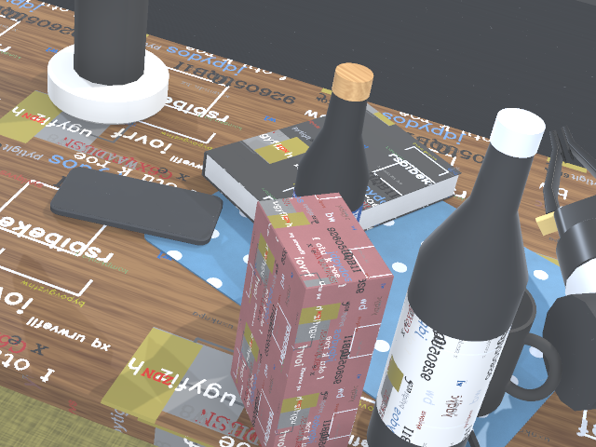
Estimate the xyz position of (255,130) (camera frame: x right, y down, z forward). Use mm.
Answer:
(-48, -104, 1125)

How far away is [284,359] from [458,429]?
0.142m

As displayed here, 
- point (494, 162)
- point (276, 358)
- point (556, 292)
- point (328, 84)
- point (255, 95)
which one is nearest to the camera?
point (494, 162)

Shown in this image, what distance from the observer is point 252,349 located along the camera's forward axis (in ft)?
2.504

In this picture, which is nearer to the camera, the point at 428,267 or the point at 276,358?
the point at 428,267

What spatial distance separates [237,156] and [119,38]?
7.19 inches

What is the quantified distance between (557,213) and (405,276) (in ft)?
0.502

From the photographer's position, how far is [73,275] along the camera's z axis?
891 mm

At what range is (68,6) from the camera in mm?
1481

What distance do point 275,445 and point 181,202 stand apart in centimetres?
31.8

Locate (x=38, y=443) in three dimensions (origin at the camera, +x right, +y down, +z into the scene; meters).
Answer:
(-0.486, 0.413, 1.877)

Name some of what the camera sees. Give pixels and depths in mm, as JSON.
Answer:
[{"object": "box", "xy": [307, 320], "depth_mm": 670}, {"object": "bottle", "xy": [460, 302], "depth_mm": 655}]

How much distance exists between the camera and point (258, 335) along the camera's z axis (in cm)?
74.8

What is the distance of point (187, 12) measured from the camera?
1.419m

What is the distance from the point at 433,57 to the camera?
1332 millimetres

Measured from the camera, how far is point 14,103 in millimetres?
1095

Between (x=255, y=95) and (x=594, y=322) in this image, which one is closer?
(x=594, y=322)

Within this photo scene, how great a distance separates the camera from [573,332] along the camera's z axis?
2.587 feet
